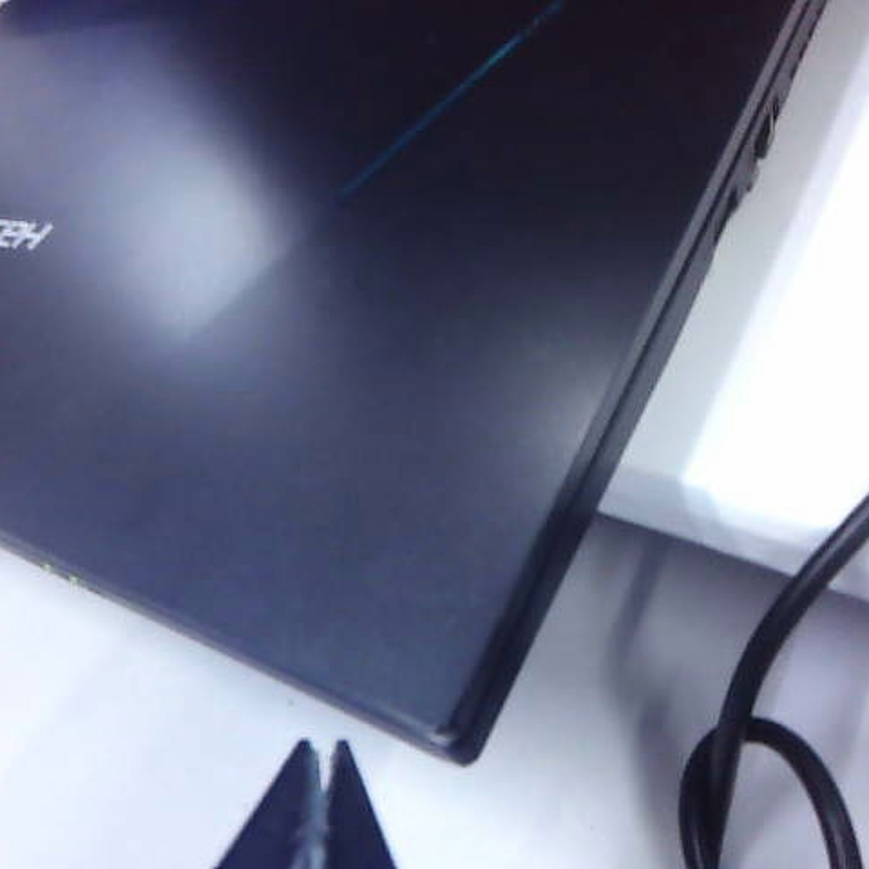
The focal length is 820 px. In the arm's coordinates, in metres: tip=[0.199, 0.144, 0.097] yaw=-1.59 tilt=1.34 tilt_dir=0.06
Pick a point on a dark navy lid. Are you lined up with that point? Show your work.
Dark navy lid: pixel (261, 326)
Going straight down, the gripper lands at: (355, 787)
Gap right in the picture ≈ -0.023 m
Gap up in the picture ≈ 0.092 m
Picture right, in the arm's axes = (cos(yaw), sin(yaw)) = (cos(-1.59), sin(-1.59)) = (-0.019, -1.000)
Picture up, in the arm's axes = (-sin(yaw), cos(yaw)) = (1.000, -0.019)
Move = gap right * picture right + gap up * picture up = -0.023 * (-0.019, -1.000) + 0.092 * (1.000, -0.019) = (0.092, 0.021) m
New position = tip + move = (0.199, 0.144) + (0.092, 0.021) = (0.291, 0.165) m
Length of the move = sqrt(0.092^2 + 0.021^2) = 0.094 m
Lined up (within 0.02 m)? 0.094 >= 0.02, so no
